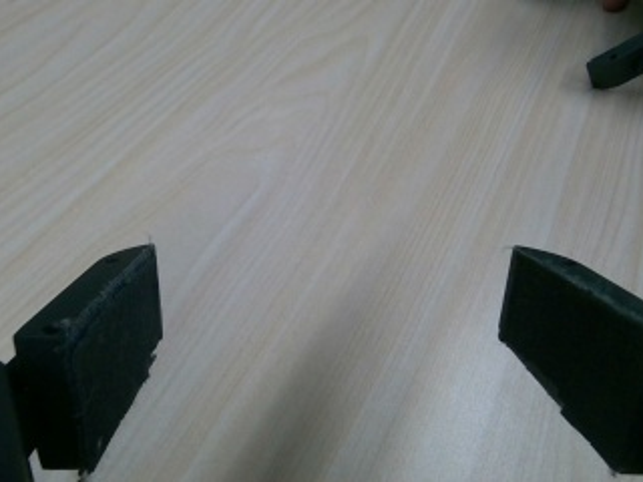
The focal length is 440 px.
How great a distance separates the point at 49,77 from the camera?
21.4 centimetres

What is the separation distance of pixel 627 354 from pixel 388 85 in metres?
0.201

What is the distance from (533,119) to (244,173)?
160mm

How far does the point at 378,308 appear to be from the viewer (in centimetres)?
17.5

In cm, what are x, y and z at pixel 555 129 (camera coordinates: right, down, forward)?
(12.4, -6.0, 24.0)

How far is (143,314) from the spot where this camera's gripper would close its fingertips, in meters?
0.049

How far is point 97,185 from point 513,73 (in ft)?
0.769

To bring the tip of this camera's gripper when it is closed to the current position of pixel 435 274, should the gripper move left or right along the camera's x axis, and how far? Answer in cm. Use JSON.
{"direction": "right", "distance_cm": 4.5}

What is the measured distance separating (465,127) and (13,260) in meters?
0.218

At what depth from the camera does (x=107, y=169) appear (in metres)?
0.190

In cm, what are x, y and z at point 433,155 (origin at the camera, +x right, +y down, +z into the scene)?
(5.5, -4.2, 21.9)

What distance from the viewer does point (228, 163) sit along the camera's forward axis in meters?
0.200

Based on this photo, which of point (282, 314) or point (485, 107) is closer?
point (282, 314)

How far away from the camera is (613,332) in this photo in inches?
2.81

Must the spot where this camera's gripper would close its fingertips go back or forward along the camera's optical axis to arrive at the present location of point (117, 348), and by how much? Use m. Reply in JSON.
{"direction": "back", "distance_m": 0.041}

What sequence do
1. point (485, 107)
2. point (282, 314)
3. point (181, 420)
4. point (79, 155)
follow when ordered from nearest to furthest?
point (181, 420) → point (282, 314) → point (79, 155) → point (485, 107)

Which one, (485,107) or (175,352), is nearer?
(175,352)

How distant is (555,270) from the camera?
84 millimetres

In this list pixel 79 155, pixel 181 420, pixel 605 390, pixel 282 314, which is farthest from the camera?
pixel 79 155

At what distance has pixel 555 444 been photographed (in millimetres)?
158

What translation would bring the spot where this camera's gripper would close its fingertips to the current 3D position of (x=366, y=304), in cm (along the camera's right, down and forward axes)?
(1.5, 1.8, 6.1)

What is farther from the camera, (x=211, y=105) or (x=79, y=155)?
(x=211, y=105)

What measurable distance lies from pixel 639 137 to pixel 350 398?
8.52 inches

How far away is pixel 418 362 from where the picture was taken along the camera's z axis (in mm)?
166

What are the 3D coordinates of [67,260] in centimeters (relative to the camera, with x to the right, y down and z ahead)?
(-10.1, 0.8, 16.6)

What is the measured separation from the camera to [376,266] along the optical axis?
18.4cm

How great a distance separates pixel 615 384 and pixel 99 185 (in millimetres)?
189
